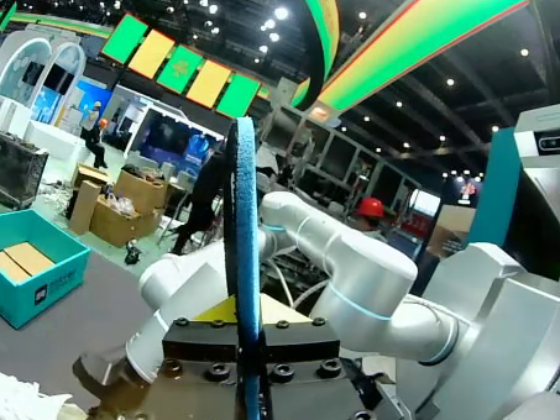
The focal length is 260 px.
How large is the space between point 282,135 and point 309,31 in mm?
3525

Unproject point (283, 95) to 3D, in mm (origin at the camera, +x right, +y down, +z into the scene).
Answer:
(129, -3066, 6580)

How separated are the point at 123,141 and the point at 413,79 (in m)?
7.422

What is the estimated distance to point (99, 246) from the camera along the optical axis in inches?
92.16

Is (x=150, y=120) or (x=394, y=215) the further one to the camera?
(x=150, y=120)

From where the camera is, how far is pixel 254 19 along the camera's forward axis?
15.984 ft

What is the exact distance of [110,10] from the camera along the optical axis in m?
4.701

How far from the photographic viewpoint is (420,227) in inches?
234.92

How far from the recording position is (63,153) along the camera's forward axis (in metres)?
3.655

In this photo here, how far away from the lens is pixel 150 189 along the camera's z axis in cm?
291.9

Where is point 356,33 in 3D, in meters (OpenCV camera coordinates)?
(1.649, -3.592, 4.344)

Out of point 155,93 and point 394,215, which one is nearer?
point 394,215

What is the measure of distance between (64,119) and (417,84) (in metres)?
8.704

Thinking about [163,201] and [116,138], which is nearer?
[163,201]

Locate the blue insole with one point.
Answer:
[242,276]

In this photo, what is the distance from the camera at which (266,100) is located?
6.819 m

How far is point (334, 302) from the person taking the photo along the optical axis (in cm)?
36.2

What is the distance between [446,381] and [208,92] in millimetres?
7315
